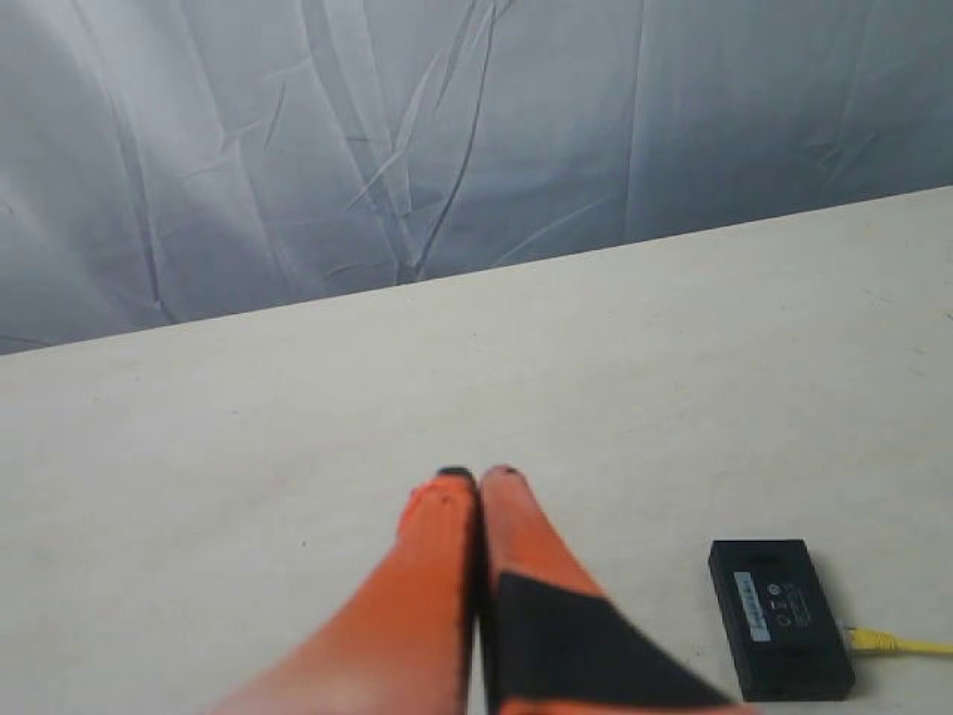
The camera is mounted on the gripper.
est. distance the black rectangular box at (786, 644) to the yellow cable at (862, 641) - 46 mm
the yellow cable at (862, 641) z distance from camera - 402 mm
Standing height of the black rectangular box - 25 mm
